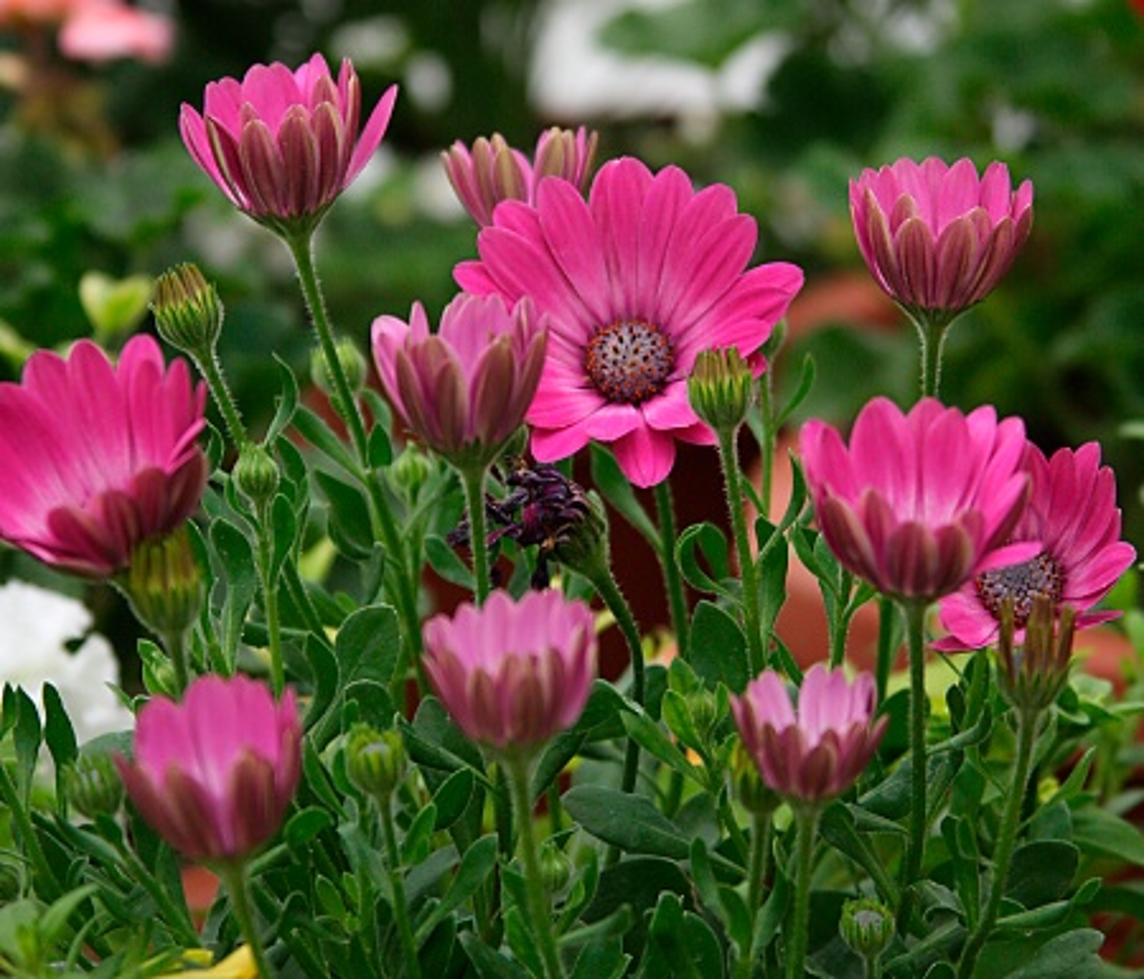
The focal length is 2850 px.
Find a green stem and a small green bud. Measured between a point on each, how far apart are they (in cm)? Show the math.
Green stem: at (916, 753), depth ≈ 45.8 cm
Small green bud: at (166, 583), depth ≈ 43.5 cm
Offset in the image plane ≈ 12.1 cm
Depth offset = 45.8 - 43.5 = 2.3 cm
Distance = sqrt(offset in the image plane^2 + depth offset^2) = sqrt(12.1^2 + 2.3^2) = 12.3 cm
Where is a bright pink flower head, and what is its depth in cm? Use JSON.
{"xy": [629, 303], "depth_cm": 51.0}
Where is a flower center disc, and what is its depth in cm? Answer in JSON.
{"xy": [629, 362], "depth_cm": 50.6}
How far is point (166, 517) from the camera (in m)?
0.431
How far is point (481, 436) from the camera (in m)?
0.442
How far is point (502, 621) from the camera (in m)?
0.409
